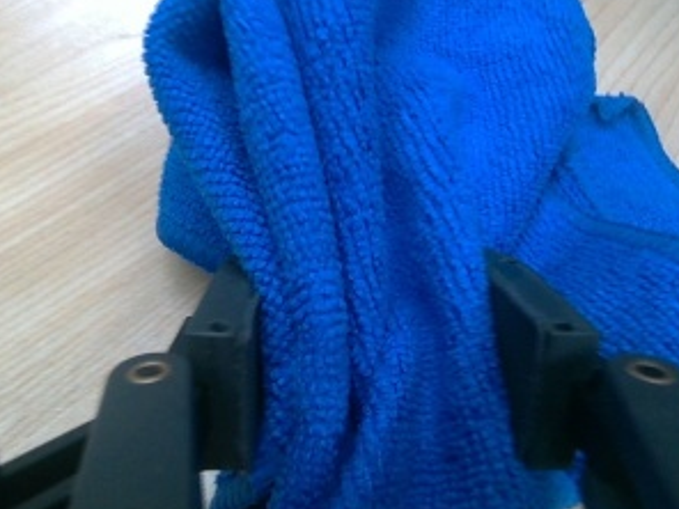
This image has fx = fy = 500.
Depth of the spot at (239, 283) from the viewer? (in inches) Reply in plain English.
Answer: In this image, the depth of the spot at (239, 283) is roughly 3.3 inches.
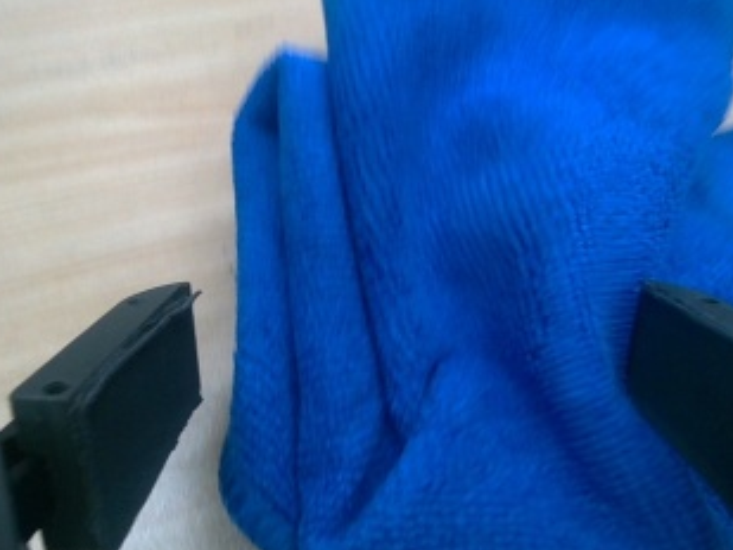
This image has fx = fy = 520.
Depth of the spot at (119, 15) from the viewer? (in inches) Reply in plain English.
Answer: In this image, the depth of the spot at (119, 15) is roughly 7.3 inches.
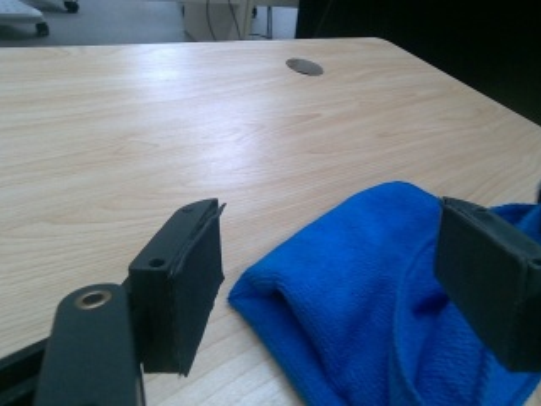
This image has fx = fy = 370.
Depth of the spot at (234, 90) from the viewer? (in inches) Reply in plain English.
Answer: In this image, the depth of the spot at (234, 90) is roughly 14.9 inches.
